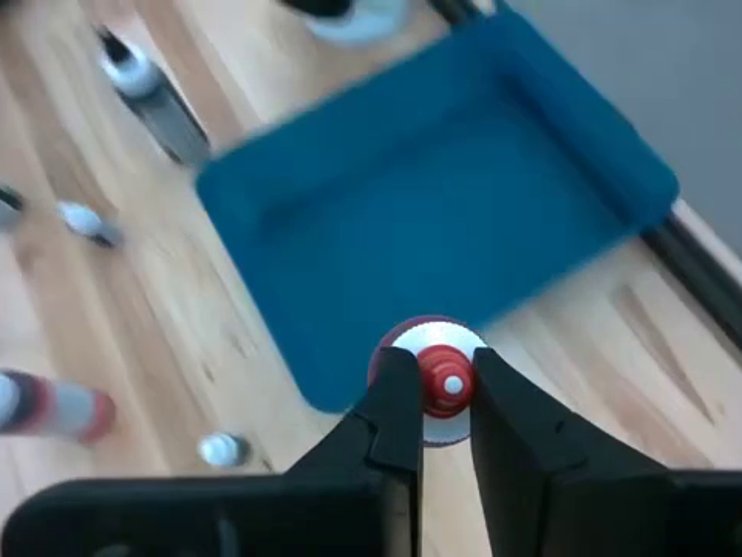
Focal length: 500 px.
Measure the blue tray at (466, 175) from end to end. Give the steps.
True size ≈ 25.5 cm
Opposite edges: (255, 299), (598, 95)
Size in the image = sqrt((598 - 255)^2 + (299 - 95)^2) = 399 px
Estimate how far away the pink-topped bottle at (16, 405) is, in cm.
26.6
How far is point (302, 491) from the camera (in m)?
0.04
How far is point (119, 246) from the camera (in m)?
0.38
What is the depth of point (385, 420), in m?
0.07
